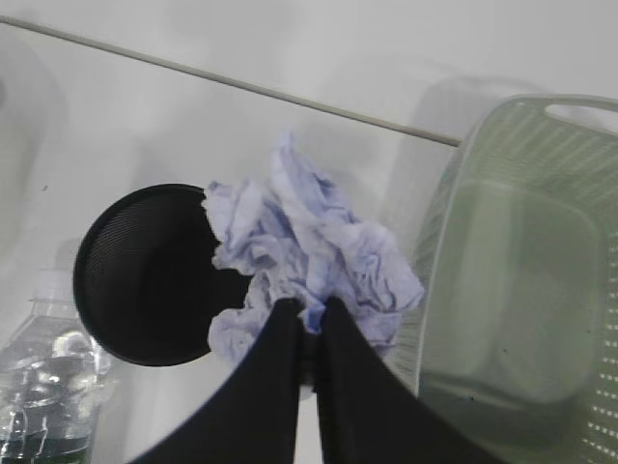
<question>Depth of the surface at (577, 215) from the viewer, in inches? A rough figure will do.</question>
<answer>14 inches</answer>
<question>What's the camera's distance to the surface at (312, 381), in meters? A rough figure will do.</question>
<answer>0.11 meters</answer>
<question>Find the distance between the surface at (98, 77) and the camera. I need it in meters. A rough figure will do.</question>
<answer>0.35 meters</answer>
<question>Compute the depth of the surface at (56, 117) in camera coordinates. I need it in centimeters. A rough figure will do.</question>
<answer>34 centimeters</answer>
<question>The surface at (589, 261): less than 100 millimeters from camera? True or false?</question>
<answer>False</answer>
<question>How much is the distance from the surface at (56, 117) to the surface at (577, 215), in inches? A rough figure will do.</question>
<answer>15 inches</answer>
